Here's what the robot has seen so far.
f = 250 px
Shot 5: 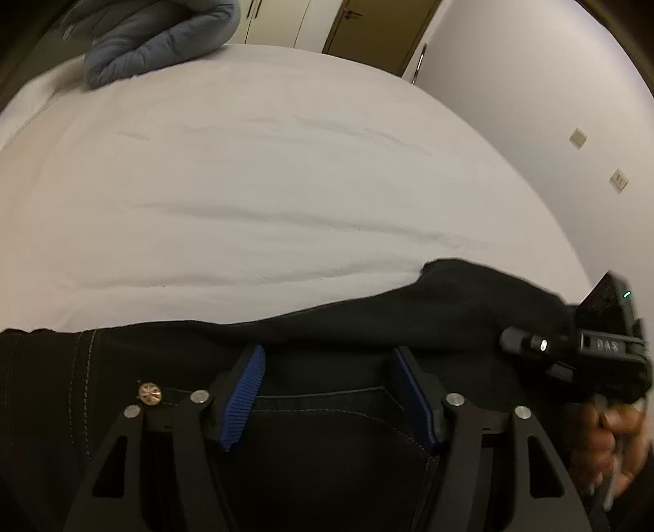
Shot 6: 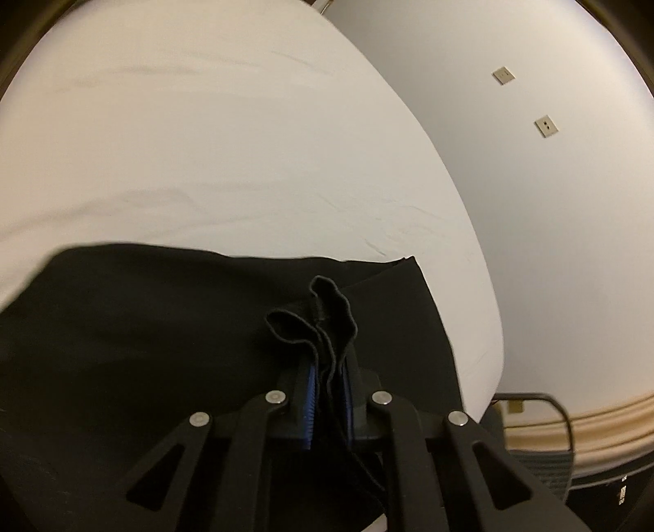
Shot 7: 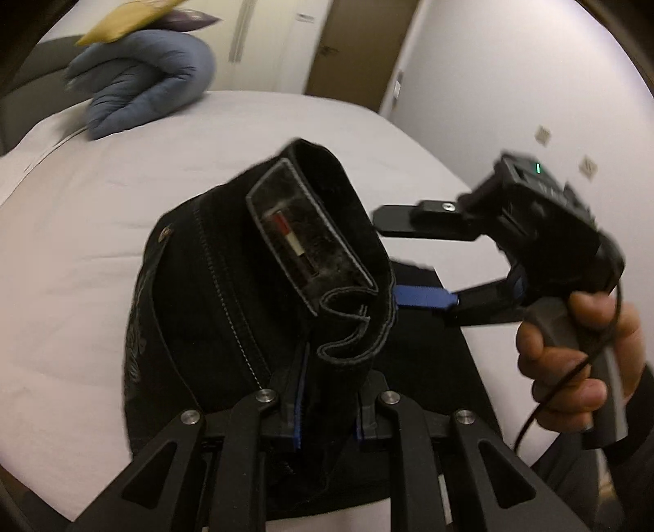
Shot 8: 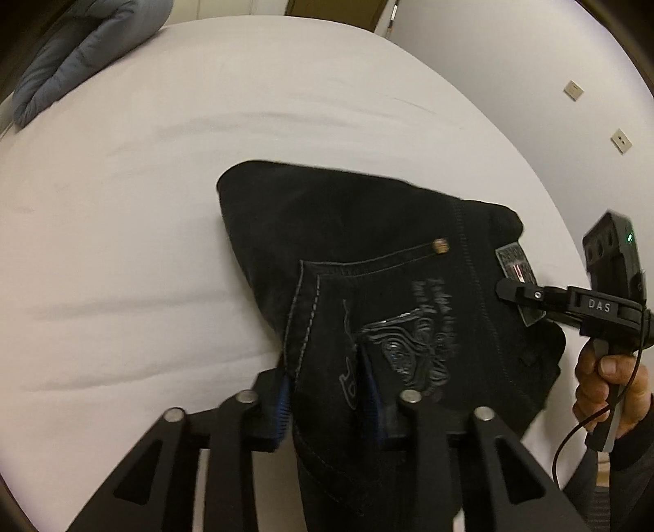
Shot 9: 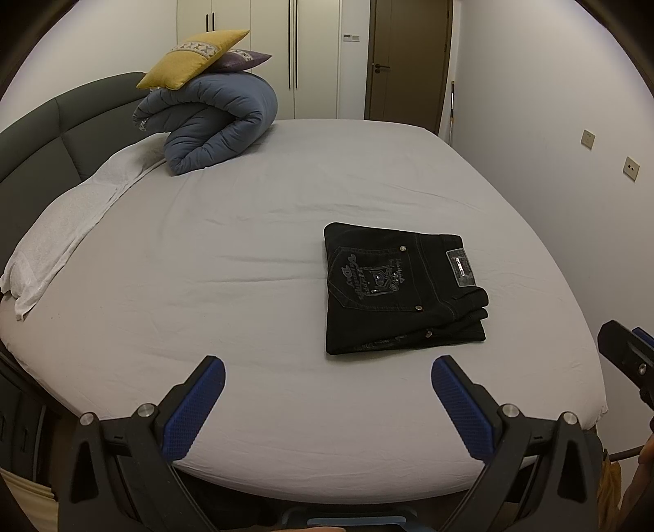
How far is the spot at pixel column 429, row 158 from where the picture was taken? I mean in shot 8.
approximately 242 mm

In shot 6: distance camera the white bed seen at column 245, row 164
approximately 191 mm

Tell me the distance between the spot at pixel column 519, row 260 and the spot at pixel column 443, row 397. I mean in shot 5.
approximately 275 mm

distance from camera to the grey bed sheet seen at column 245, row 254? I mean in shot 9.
approximately 442 mm

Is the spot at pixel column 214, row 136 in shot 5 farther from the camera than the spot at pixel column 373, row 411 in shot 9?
no

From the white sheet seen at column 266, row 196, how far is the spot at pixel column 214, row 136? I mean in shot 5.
approximately 115 mm

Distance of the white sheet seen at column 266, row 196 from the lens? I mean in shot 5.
approximately 183 mm

